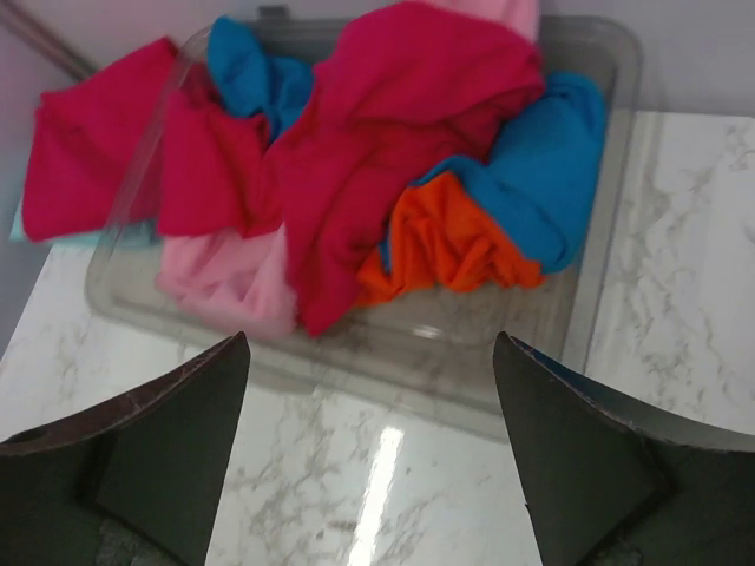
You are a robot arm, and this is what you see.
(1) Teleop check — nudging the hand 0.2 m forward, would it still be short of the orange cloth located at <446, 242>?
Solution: No
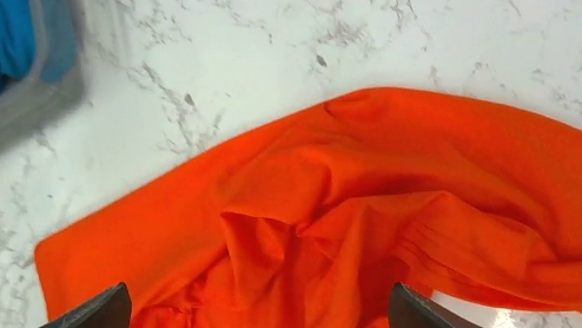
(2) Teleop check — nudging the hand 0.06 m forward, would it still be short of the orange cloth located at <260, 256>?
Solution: Yes
